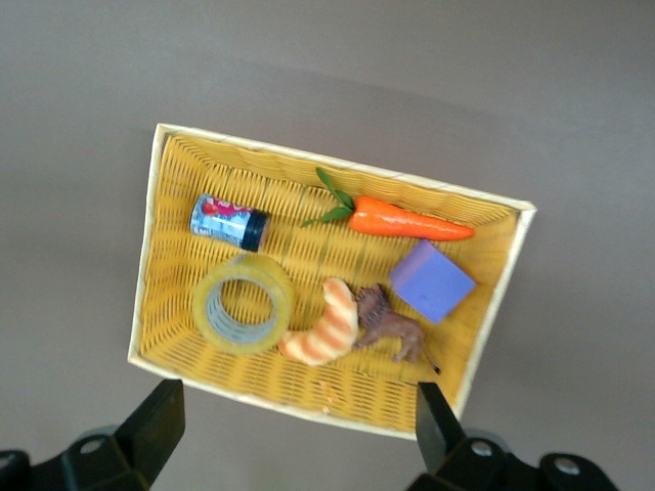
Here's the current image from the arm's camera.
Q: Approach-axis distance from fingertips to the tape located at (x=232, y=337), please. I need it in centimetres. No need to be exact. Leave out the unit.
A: 29
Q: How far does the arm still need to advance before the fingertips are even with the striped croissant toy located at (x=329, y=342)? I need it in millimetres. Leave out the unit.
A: 290
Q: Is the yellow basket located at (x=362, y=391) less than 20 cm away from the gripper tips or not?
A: No.
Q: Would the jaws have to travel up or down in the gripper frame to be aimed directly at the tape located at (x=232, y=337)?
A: down
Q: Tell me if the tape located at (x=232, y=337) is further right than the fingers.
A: No.
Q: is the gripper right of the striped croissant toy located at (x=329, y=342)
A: No.
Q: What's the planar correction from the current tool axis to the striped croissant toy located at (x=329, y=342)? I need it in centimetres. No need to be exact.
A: right by 1, then down by 9
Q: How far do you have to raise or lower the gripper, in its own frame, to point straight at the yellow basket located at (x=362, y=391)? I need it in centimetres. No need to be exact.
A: down by 15
